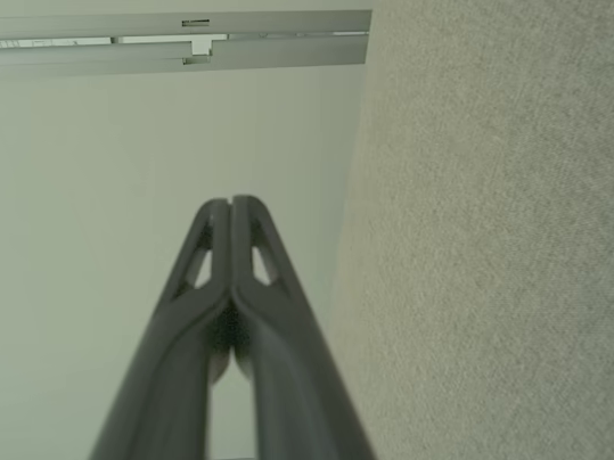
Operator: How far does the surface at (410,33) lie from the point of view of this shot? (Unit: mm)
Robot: 322 mm
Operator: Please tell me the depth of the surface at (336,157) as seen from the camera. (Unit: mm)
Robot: 842 mm
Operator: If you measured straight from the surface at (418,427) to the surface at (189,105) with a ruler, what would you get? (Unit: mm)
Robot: 534 mm
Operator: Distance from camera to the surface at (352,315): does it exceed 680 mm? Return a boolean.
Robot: false
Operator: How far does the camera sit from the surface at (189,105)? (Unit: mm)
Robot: 741 mm
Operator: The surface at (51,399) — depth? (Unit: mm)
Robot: 1074 mm
